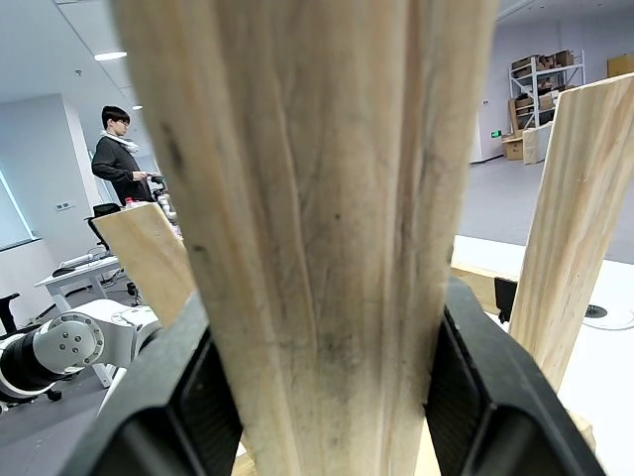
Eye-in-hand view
Find the depth of the surface at (346,79).
=> 1.6in
Which is the closer of the two, the surface at (366,349) or the surface at (533,305)?
=> The surface at (366,349)
Which is further off, the surface at (572,182) or the surface at (308,449)?
=> The surface at (572,182)
Camera distance of the surface at (235,362)?
=> 2.4in
Along the viewing direction, how far away is the surface at (322,362)?
=> 2.4in
